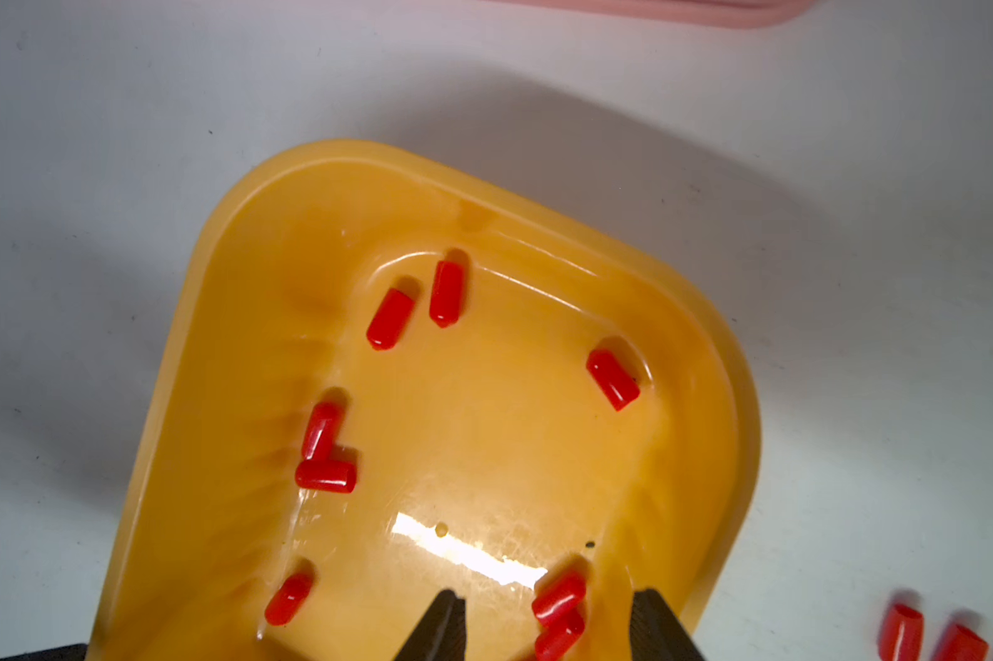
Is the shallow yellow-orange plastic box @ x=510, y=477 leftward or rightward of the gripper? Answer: Left
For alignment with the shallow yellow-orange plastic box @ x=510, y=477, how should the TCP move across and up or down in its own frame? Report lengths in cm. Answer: Left: 1.5 cm, down: 3.0 cm
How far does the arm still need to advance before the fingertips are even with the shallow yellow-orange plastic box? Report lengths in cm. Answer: ~7.9 cm
